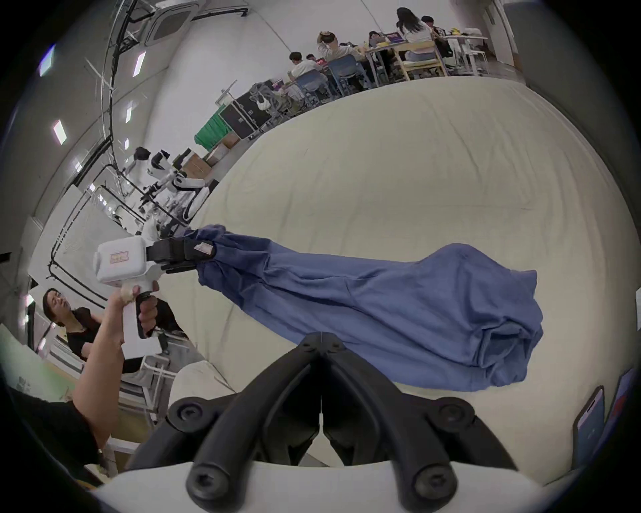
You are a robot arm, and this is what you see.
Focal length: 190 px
Question: Where along the depth axis is the spot at pixel (345, 168), counting from the camera?
Answer: Around 45.2 cm

Question: Find which of the spot at pixel (471, 337) and the spot at pixel (210, 190) lies farther from the camera.
Answer: The spot at pixel (210, 190)

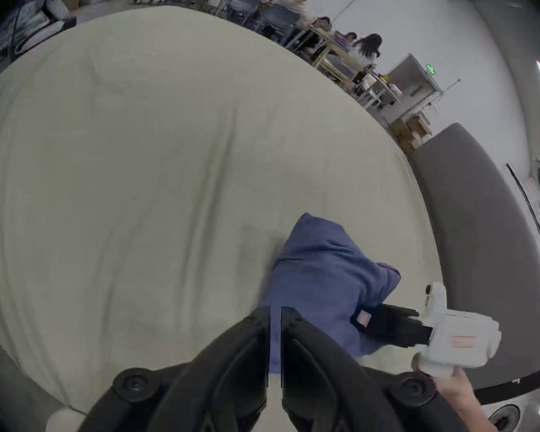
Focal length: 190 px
Question: Where along the depth axis is the spot at pixel (218, 208), counting from the camera?
Answer: Around 22.2 cm

Question: Find which of the spot at pixel (160, 289) and the spot at pixel (347, 67) lies farther from the camera.
Answer: The spot at pixel (347, 67)

